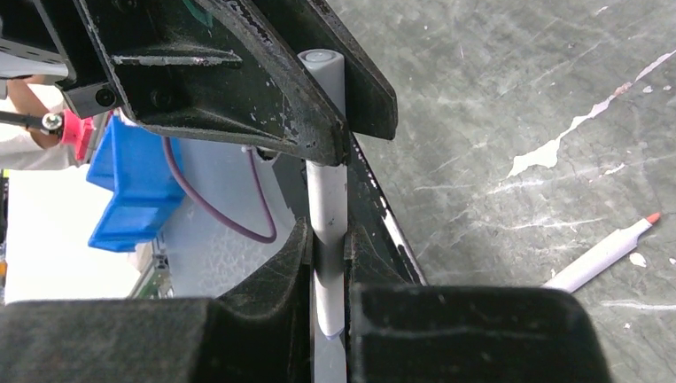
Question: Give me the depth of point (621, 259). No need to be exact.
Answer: 0.21 metres

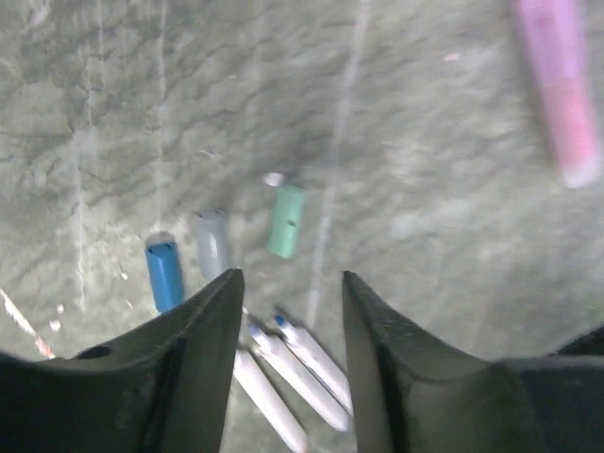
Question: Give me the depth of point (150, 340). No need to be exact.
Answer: 0.08 metres

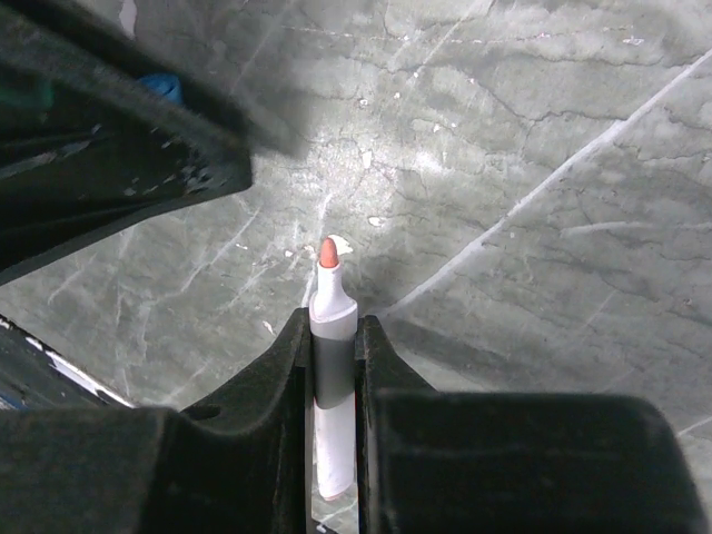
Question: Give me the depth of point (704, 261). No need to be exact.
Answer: 0.11 metres

